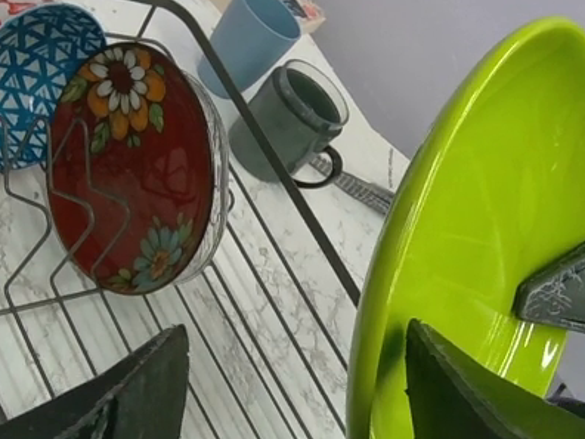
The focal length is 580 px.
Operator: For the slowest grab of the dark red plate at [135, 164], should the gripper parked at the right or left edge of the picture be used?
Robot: right
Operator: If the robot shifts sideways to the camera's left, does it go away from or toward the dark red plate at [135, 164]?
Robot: toward
